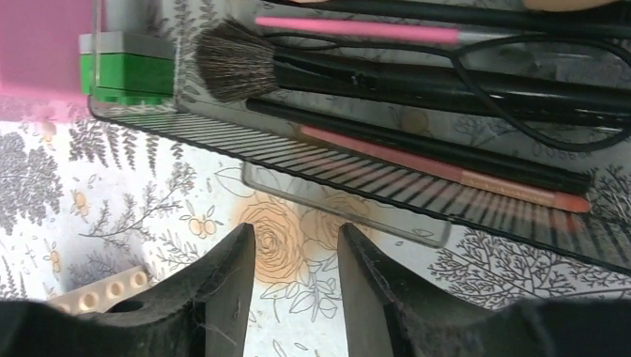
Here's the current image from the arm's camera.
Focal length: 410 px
<question>So how far away from us is the spot at <20, 315> in this picture (inches)?</question>
<answer>1.3</answer>
<question>Estimate the distance from the camera to the spot at <244, 326>. [inches]</question>
<answer>4.8</answer>
<question>Distance of the spot at <456, 100> from the lens (inches)?</question>
<answer>5.6</answer>
<question>Which is farther out, the spot at <363, 156> or the spot at <476, 201>?</question>
<answer>spot at <363, 156></answer>
<question>Determine the distance from the spot at <363, 156> to the spot at <139, 198>. [inches]</question>
<answer>5.7</answer>
<question>Quick one: the spot at <400, 276> or the spot at <139, 198>, which is farther out from the camera?</question>
<answer>spot at <139, 198></answer>
